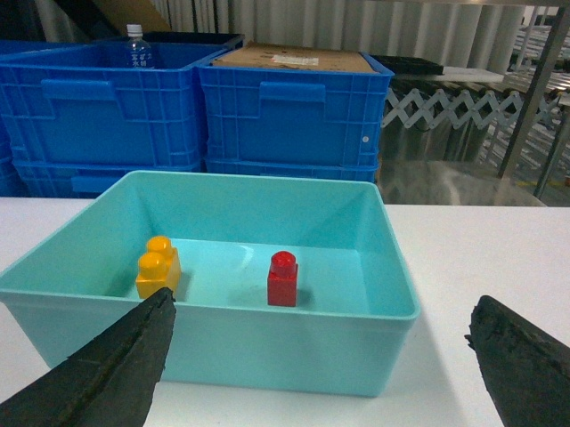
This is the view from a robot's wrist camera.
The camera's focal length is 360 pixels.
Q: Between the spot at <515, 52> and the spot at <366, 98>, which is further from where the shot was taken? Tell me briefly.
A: Probably the spot at <515, 52>.
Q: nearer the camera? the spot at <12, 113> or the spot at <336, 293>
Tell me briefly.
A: That would be the spot at <336, 293>.
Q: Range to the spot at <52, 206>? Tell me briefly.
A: 22.6 inches, roughly.
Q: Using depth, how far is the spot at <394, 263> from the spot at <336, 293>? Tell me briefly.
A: About 4.2 inches.
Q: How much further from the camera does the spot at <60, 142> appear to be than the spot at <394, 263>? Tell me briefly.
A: Estimated 10.3 inches.
